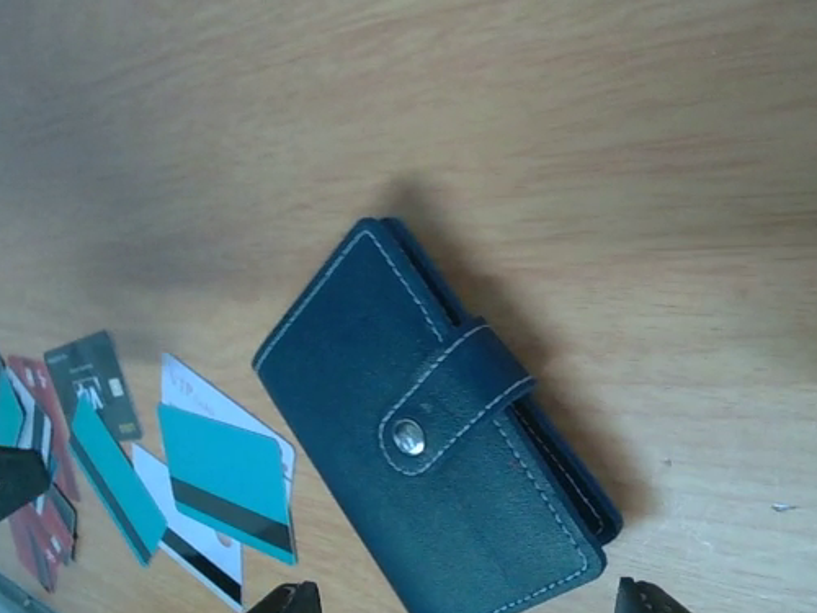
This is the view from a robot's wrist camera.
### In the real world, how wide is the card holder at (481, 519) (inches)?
4.0

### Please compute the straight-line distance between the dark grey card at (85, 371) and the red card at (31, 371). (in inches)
2.9

